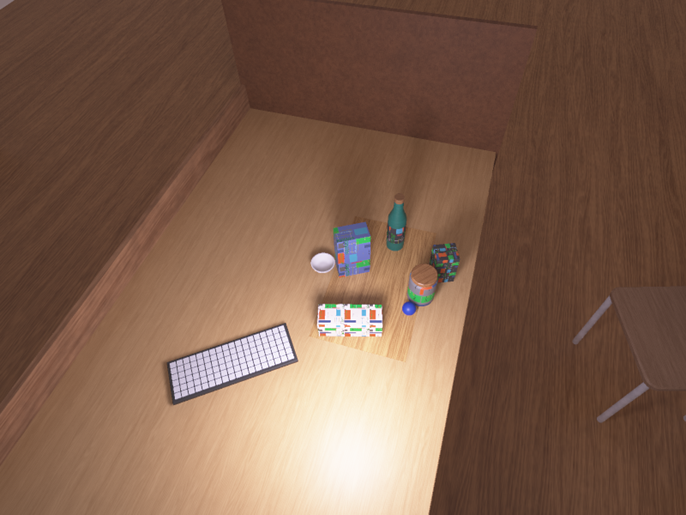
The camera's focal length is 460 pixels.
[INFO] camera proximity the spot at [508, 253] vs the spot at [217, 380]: The spot at [217, 380].
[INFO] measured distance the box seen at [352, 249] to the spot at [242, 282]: 1.3 ft.
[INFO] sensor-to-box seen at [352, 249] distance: 4.6 ft.
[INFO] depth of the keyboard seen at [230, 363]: 4.3 ft.
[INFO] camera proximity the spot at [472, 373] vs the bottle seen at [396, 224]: The bottle seen at [396, 224].
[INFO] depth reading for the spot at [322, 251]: 5.2 ft.
